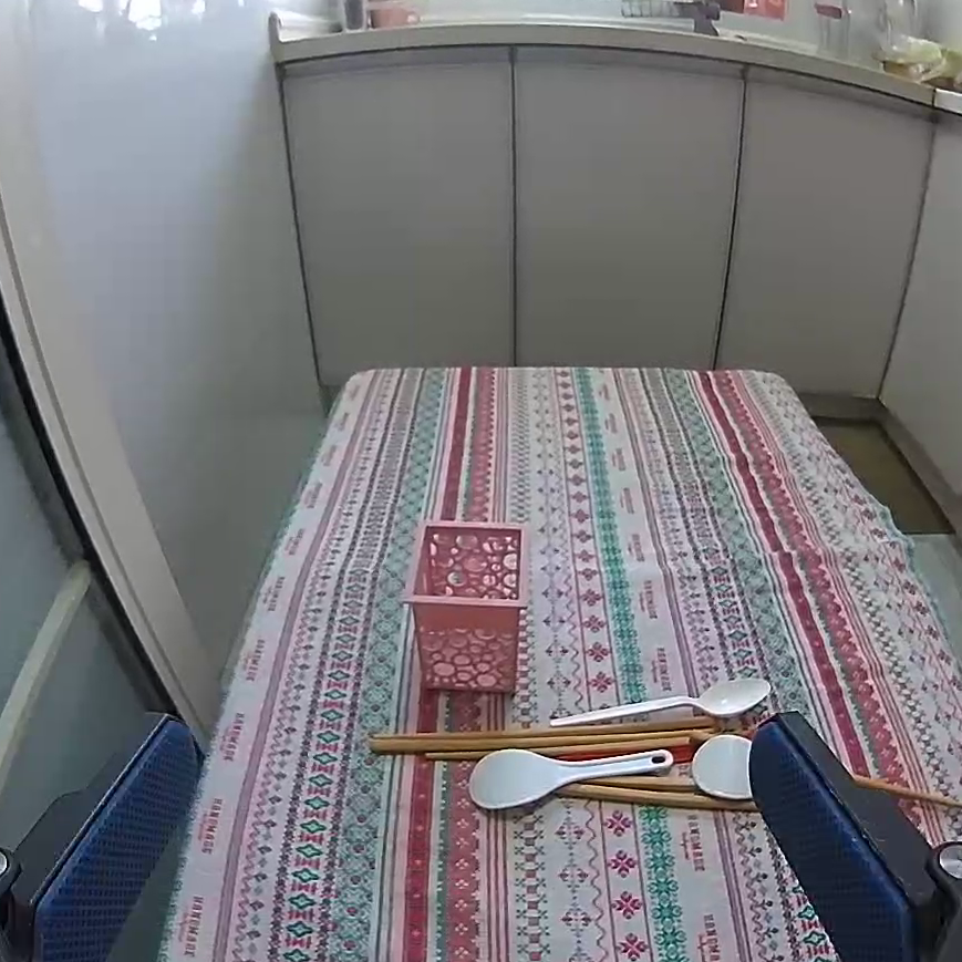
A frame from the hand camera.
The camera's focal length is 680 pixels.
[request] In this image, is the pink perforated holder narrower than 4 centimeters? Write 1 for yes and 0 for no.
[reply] 0
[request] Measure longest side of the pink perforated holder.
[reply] 12.0 centimeters
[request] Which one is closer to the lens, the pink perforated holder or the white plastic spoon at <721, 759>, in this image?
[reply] the white plastic spoon
